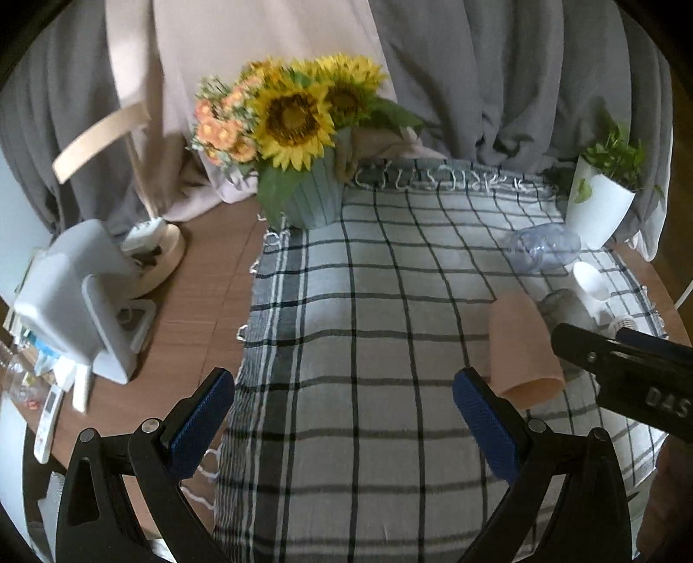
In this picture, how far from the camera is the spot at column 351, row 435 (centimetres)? 21.9 cm
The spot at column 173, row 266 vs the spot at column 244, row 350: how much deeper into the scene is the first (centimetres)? 10.4 cm
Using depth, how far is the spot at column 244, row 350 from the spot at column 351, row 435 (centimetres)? 15.2 cm
